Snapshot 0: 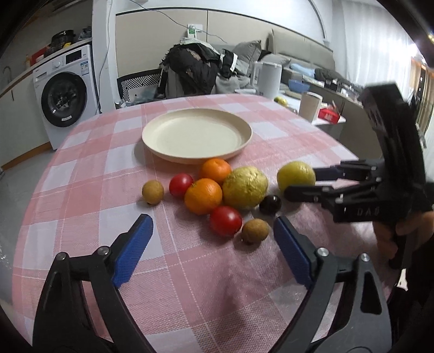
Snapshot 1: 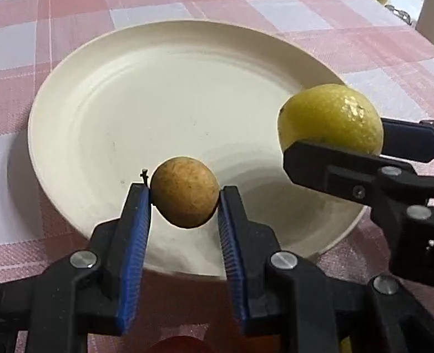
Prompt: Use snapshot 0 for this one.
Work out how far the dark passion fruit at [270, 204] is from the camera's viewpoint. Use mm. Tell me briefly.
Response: The dark passion fruit at [270, 204] appears at a camera distance of 201 mm.

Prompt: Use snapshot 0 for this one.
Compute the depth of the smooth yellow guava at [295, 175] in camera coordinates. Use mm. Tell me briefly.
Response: The smooth yellow guava at [295, 175] lies at roughly 208 mm from the camera.

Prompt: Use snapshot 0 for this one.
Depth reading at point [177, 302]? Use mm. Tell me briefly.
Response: Relative to the camera, point [177, 302] sits at a depth of 124 mm.

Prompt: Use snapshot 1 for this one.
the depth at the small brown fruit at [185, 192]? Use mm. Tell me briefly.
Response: Measured from the camera, the small brown fruit at [185, 192] is 119 mm away.

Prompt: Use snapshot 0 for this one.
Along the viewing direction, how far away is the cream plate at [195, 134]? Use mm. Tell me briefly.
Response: The z-distance from the camera to the cream plate at [195, 134] is 371 mm.

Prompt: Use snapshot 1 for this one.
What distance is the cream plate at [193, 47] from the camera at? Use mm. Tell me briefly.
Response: The cream plate at [193, 47] sits 290 mm from the camera.

